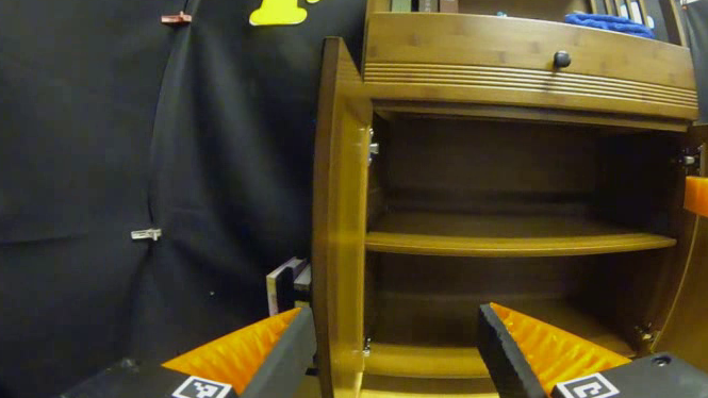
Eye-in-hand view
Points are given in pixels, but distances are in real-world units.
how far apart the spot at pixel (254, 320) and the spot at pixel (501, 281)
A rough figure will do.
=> about 78 centimetres
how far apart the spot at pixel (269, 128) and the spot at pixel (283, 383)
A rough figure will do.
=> about 88 centimetres
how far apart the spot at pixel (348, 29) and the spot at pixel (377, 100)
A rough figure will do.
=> about 56 centimetres
